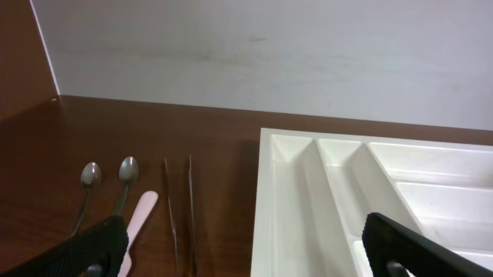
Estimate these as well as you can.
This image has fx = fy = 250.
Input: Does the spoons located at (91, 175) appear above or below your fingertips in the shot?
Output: above
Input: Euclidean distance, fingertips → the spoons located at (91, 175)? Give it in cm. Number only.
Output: 35.0
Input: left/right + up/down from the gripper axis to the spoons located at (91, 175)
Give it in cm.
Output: left 22.7, down 13.4
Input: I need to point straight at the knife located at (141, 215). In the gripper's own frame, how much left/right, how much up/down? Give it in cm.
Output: left 13.3, down 15.1
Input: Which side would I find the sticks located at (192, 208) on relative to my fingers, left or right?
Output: left
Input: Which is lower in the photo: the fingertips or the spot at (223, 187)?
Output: the fingertips
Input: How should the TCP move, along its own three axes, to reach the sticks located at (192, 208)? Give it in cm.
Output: left 7.3, down 15.6, forward 18.6
